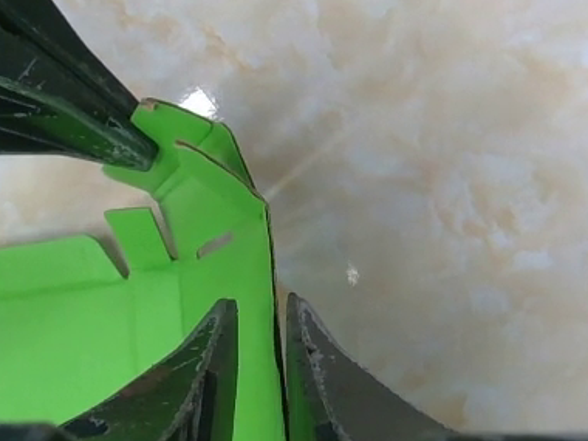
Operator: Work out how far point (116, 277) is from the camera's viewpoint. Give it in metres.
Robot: about 0.248 m
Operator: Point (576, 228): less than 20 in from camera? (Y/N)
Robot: Y
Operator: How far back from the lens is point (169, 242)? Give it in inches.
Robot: about 9.7 in
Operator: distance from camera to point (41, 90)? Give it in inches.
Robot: about 6.0 in
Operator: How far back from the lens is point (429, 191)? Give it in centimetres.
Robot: about 23.1 cm
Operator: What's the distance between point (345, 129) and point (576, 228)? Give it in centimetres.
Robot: about 9.2 cm
